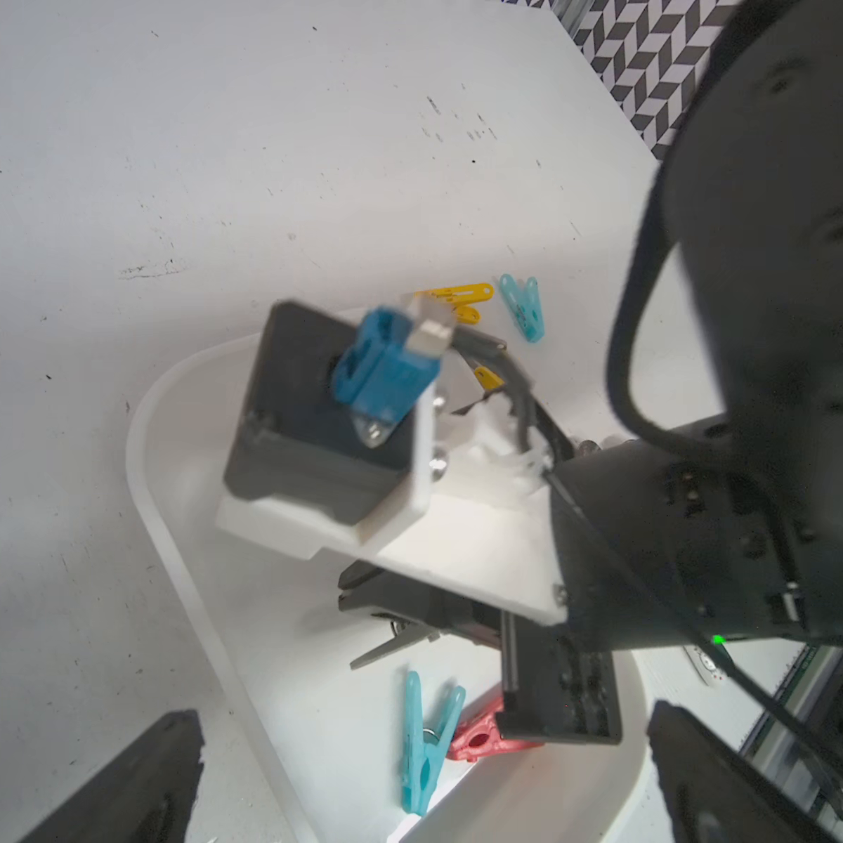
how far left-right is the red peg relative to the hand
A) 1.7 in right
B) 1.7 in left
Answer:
A)
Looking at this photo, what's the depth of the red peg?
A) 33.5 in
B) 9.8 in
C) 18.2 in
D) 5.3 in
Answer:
B)
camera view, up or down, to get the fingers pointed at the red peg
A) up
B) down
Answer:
B)
